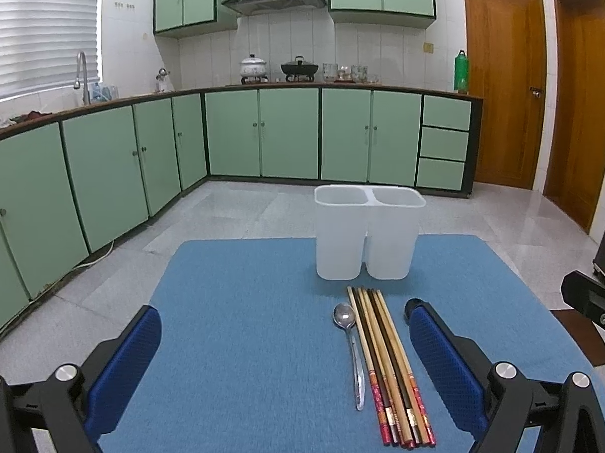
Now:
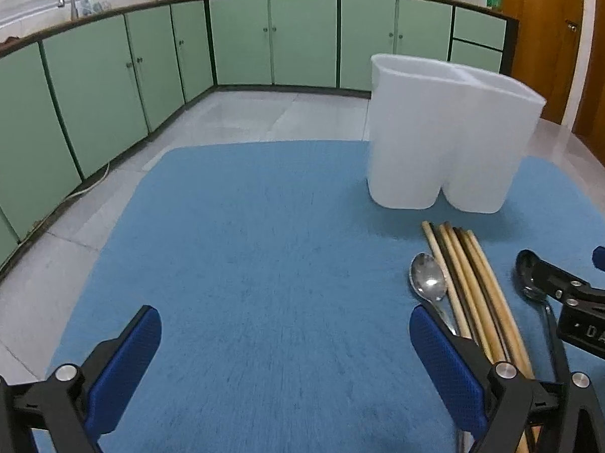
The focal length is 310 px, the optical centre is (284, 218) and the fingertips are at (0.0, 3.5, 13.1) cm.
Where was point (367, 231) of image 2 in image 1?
[311, 294]
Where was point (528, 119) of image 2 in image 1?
[417, 218]
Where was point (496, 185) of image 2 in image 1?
[399, 262]
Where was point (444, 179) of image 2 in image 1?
[363, 261]
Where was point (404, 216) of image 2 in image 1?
[338, 284]
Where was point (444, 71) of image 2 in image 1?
[358, 193]
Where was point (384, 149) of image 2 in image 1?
[322, 245]
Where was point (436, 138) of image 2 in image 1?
[351, 237]
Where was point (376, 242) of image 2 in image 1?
[316, 300]
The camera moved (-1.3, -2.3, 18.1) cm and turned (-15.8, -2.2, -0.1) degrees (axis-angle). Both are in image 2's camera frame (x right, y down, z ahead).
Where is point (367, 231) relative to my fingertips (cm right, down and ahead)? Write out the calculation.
Match in image 1: (311, 294)
Lens distortion: small
With the camera's turn undone = (311, 294) rotated by (15.8, 2.2, 0.1) degrees = (322, 207)
Parallax in x = 322 - 367 = -45 px
Pixels from centre = 322 - 284 = 38 px
Depth = (focal length · move right - pixels from centre · move ahead) / parallax = (310 · (-1.3) - 38 · 18.1) / (-45) = (-403 - 687.8) / (-45) = -1090.8 / (-45) = 24.2 cm
Right of the camera = (x - centre x) · depth / focal length = (367 - 284) · 24.2 / 310 = 6.5 cm
Down from the camera = (y - centre y) · depth / focal length = (231 - 218) · 24.2 / 310 = 1.0 cm
From the fingertips = (right, down, depth) - fingertips = (6.5, 1.0, 24.2) - (0.0, 3.5, 13.1) = (6.5, -2.5, 11.1) cm
Between the fingers? no
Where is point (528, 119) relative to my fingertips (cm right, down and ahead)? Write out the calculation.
Match in image 1: (417, 218)
Lens distortion: too large to triangulate
Depth ≈ 18.2 cm
Right of the camera ≈ 19.6 cm
Down from the camera ≈ -8.0 cm
From the fingertips = (right, down, depth) - fingertips = (19.6, -8.0, 18.2) - (0.0, 3.5, 13.1) = (19.6, -11.5, 5.1) cm
Between the fingers? no
